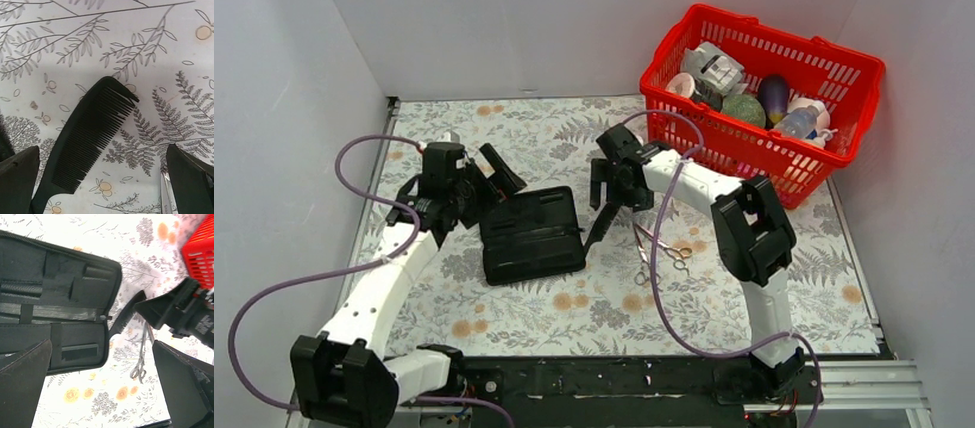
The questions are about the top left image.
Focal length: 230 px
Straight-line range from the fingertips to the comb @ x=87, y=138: 3 cm.
